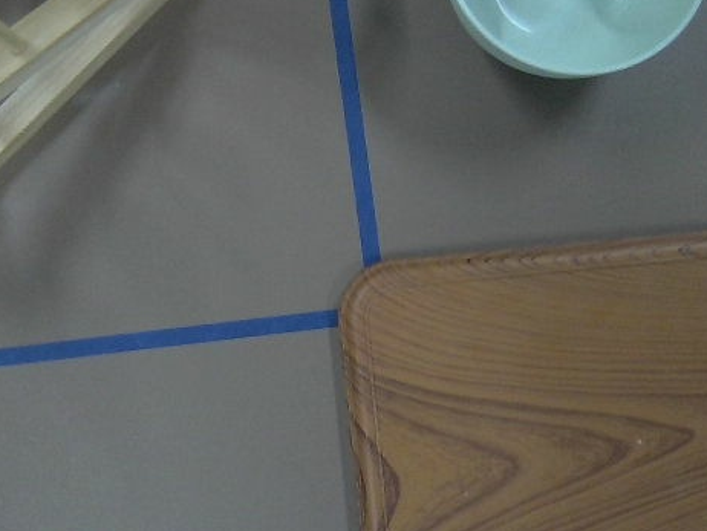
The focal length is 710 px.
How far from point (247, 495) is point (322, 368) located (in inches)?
3.14

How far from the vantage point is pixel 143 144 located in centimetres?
39.1

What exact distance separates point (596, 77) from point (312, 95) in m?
0.161

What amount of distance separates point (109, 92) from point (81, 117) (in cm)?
2.1

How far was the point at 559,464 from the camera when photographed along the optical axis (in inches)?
15.40

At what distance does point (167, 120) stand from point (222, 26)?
0.203ft

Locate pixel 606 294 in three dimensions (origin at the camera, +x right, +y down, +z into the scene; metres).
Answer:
(0.136, 0.015, 0.394)

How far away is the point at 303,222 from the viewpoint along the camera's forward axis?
0.396 m

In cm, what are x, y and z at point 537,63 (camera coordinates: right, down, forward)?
(8.9, -9.8, 34.9)

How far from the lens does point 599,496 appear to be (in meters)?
0.392

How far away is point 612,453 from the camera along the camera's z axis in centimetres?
39.3

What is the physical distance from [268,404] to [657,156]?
25.8 cm

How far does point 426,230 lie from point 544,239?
0.066 metres

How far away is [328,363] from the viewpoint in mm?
394

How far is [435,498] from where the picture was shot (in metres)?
0.387

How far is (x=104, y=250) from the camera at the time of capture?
1.274 ft

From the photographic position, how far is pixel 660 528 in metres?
0.394

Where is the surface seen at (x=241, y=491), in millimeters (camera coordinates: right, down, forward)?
(-61, 123, 389)
